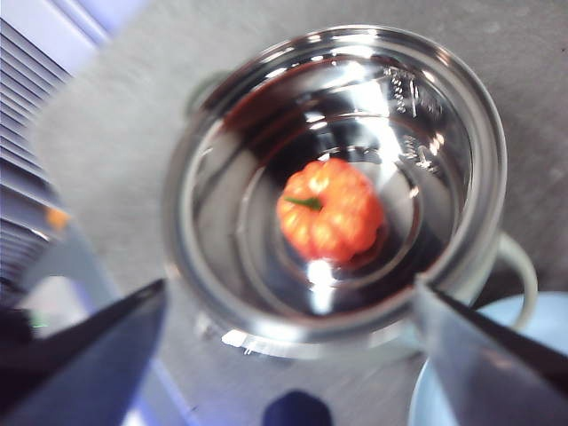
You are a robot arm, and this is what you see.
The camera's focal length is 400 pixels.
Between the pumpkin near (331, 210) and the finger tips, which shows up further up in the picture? the pumpkin near (331, 210)
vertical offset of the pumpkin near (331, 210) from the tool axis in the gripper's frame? down 3.1 centimetres
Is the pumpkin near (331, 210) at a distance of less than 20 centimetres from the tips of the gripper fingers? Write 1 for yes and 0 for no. 1
